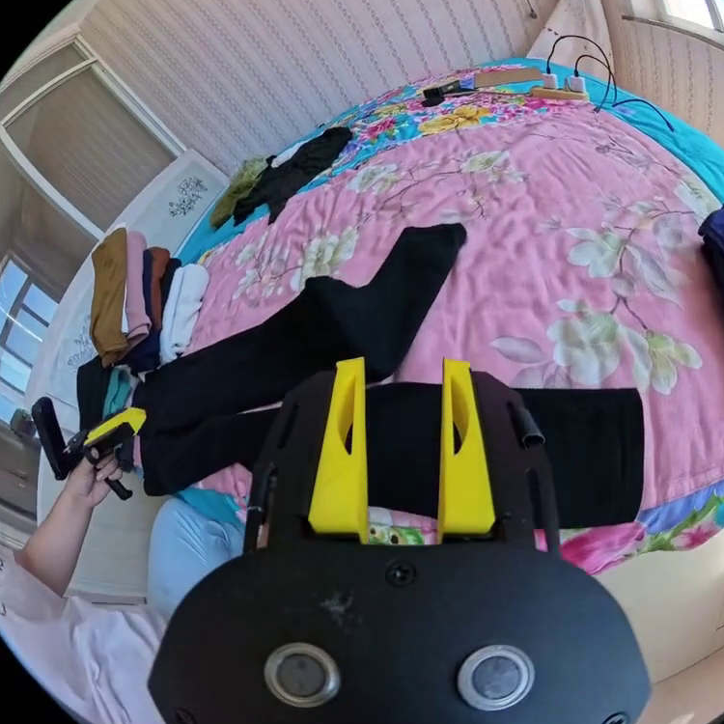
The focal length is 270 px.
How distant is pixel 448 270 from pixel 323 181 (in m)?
0.560

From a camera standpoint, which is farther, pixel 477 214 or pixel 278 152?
pixel 278 152

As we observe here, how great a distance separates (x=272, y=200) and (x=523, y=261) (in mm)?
789

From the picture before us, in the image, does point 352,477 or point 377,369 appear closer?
point 352,477

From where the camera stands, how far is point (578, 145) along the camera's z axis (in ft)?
0.894

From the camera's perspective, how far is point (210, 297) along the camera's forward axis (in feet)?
2.209

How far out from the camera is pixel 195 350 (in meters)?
0.588

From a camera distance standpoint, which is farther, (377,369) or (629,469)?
(377,369)

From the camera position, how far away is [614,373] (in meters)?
0.162

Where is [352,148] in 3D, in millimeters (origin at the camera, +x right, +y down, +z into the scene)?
(-53, -673, 709)

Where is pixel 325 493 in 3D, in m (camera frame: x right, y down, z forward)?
(-0.010, 0.035, 0.067)

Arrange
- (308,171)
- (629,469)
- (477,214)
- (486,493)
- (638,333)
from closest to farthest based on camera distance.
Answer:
(486,493) < (629,469) < (638,333) < (477,214) < (308,171)

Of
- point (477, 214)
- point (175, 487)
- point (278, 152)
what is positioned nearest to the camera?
point (477, 214)

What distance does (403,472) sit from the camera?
9.02 inches

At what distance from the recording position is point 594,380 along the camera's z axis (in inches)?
6.73

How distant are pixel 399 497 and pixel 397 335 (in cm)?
15.9

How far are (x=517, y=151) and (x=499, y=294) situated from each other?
12.77 inches

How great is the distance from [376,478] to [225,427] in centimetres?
25.8

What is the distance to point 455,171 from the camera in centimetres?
38.1

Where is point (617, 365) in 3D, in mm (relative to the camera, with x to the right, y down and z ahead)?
(213, 3, 162)

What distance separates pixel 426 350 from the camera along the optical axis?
0.263 m

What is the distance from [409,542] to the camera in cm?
22.1

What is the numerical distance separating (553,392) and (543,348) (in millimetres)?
45
